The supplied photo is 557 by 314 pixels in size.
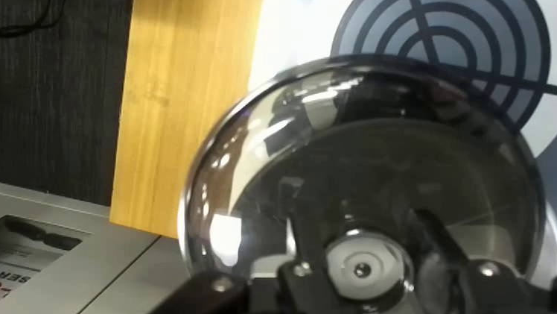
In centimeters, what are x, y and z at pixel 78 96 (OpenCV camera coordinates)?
(-42.9, -12.9, 117.0)

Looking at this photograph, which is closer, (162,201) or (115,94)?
(162,201)

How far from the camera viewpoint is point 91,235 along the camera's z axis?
3.750 feet

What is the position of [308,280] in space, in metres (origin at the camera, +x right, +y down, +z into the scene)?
(0.007, 0.028, 0.122)

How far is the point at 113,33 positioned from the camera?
112.6cm

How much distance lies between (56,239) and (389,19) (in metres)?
1.11

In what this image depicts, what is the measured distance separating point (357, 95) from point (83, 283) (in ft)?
2.65

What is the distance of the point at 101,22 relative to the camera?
112.6 cm

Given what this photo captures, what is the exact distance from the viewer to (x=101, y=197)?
1226 millimetres

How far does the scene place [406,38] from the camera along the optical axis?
229 millimetres

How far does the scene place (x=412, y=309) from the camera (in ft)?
0.57

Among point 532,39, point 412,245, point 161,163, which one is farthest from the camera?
point 161,163

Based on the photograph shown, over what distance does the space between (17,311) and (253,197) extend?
27.98 inches

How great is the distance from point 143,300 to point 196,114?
0.31m

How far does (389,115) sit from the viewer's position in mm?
172

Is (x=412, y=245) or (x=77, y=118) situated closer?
(x=412, y=245)

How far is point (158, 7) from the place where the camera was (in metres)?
0.77

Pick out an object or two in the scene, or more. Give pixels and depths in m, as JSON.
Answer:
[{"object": "round knob", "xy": [363, 269], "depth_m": 0.168}]
